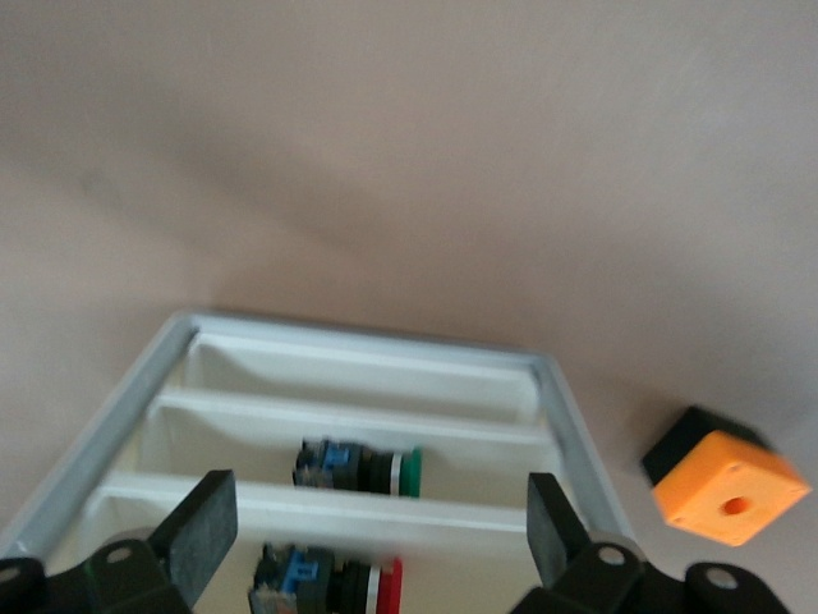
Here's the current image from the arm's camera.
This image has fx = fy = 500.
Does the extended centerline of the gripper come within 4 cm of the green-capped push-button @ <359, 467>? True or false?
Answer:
False
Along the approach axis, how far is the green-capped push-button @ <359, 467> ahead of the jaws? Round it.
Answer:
5 in
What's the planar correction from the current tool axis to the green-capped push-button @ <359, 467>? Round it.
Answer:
Left 1 in, down 2 in
